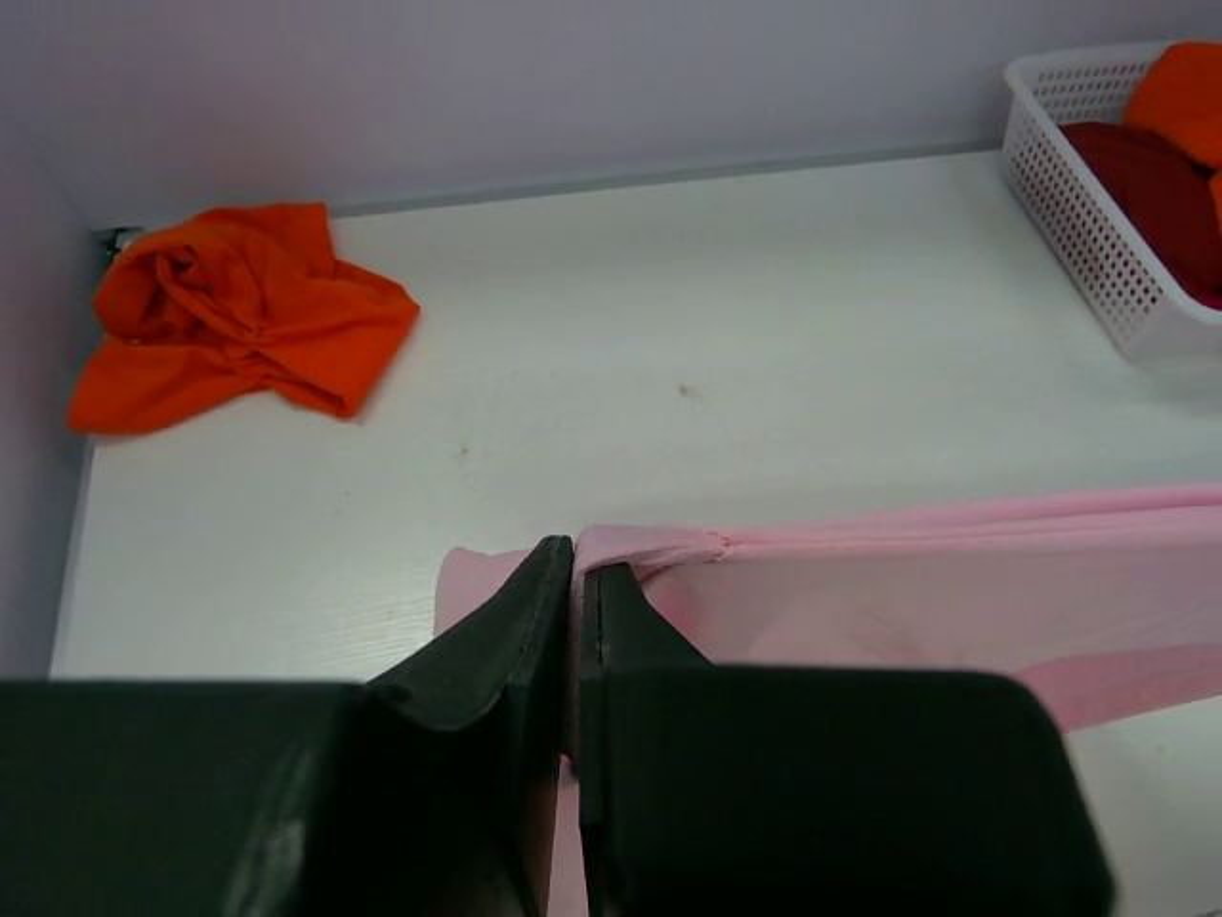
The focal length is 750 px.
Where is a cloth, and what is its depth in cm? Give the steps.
Pixel: (226, 304)
Endpoints: (102, 326), (414, 303)
Apparent size = sqrt((414 - 102)^2 + (326 - 303)^2) = 313 px
Real size ≈ 24.4 cm
Depth = focal length * real size / apparent size = 750 * 24.4 / 313 = 58.5 cm
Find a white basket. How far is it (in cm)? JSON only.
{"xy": [1148, 314], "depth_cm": 61.0}
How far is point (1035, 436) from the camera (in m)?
0.62
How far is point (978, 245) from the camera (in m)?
0.73
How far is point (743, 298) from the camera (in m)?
0.68
